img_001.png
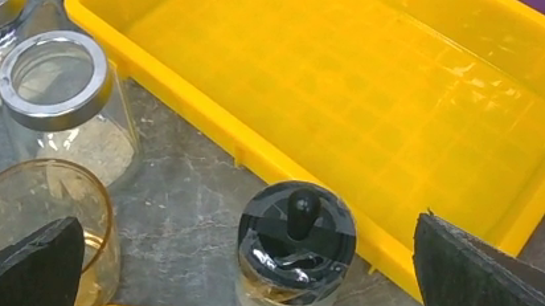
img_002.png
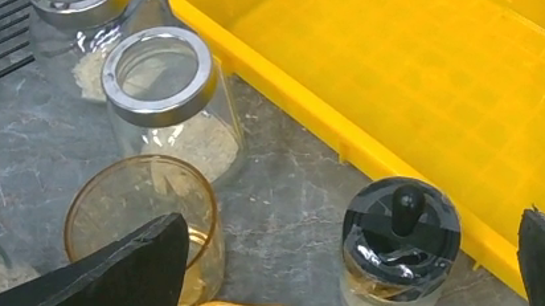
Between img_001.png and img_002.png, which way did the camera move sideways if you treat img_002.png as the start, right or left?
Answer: right
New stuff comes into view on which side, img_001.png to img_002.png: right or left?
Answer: left
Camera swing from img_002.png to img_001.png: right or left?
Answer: right
